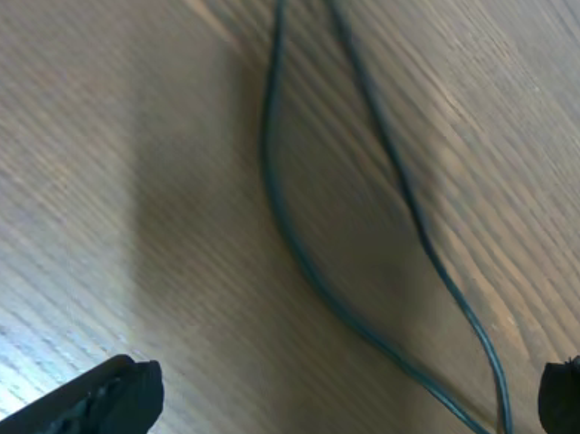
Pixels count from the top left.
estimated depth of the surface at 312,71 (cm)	24.1
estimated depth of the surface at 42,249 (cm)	19.8
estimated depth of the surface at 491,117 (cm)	27.5
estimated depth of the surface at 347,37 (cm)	25.0
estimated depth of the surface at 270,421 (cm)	21.7
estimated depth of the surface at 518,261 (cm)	26.9
